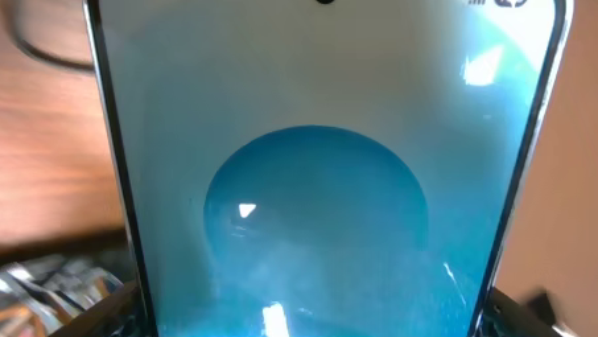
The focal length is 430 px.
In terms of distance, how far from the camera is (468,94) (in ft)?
0.208

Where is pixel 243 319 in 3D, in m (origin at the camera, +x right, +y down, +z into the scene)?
(-0.011, 0.030, 0.088)

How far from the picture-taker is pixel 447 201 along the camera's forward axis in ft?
0.238

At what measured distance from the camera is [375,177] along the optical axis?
0.233 ft

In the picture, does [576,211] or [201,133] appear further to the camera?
[576,211]

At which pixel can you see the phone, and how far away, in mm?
[328,164], 71 mm

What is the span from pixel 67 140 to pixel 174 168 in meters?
0.265

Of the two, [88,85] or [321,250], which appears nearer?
[321,250]

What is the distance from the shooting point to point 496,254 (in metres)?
0.077

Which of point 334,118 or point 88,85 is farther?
point 88,85

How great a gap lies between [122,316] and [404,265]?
53mm

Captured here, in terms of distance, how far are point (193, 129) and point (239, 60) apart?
1.4 centimetres

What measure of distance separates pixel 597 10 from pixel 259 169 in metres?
0.907

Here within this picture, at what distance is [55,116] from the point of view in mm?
269

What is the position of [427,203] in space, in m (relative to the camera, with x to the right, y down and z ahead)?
(0.022, 0.006, 0.073)

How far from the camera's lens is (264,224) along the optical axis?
0.076 metres

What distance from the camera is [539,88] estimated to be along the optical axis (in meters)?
0.062

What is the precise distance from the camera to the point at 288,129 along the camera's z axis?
68mm
